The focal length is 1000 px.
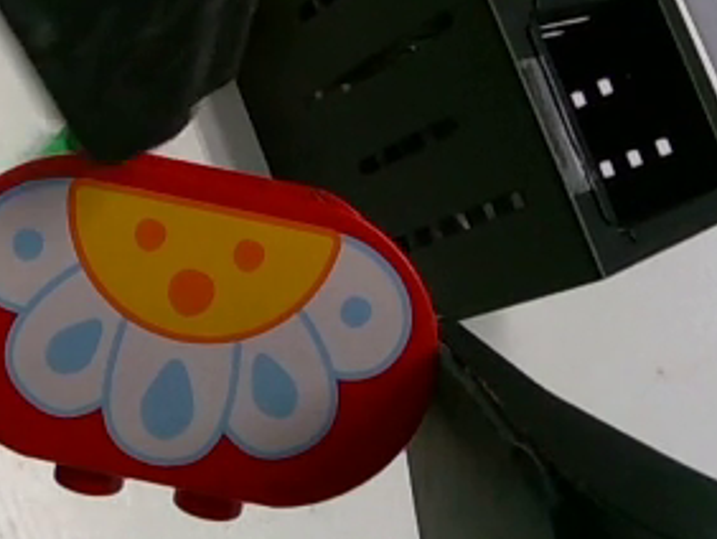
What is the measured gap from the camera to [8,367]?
118 millimetres

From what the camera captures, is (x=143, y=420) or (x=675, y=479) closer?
(x=675, y=479)

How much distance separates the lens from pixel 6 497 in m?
0.305

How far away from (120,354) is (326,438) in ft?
0.089

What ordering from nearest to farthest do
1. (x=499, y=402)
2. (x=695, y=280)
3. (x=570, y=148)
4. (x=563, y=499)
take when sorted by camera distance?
(x=563, y=499) < (x=499, y=402) < (x=570, y=148) < (x=695, y=280)

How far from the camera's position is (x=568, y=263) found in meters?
0.316

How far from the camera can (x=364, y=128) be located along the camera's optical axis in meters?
0.361

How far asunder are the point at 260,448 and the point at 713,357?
1.613 feet

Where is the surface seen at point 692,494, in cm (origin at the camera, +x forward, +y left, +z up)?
(8.5, -2.7, -1.8)

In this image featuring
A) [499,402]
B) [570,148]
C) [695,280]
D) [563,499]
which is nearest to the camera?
[563,499]

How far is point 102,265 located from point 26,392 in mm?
18

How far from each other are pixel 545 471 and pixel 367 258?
0.039 meters

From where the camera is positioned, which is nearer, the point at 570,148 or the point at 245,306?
the point at 245,306

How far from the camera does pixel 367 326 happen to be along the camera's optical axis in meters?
0.122

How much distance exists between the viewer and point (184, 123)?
0.109 m

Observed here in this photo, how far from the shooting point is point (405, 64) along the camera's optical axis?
34.0cm

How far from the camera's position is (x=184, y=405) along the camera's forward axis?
4.75 inches

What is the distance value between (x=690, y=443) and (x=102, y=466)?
46.5 cm

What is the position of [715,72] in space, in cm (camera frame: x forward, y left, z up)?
(65.6, -22.4, 12.6)

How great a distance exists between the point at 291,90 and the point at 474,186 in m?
0.091

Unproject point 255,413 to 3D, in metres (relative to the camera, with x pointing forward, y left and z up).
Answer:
(0.122, 0.013, -0.017)

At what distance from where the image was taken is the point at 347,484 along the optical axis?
12.6 cm
